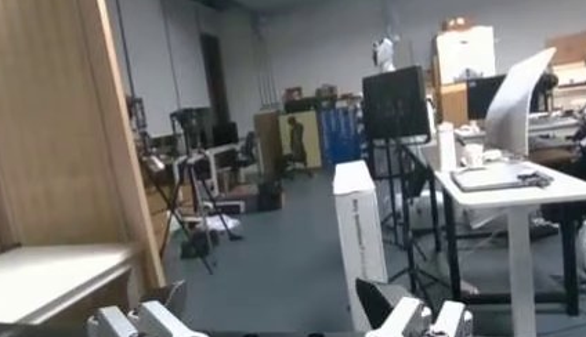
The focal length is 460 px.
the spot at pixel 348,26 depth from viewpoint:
7.57m
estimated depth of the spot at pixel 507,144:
2.36m
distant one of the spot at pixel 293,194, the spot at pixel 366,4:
the spot at pixel 366,4
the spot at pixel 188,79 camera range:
7.36m
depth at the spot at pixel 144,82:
6.45m
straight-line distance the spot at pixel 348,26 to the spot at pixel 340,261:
5.23m
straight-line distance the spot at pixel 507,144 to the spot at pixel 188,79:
5.87m
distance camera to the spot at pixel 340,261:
3.28m
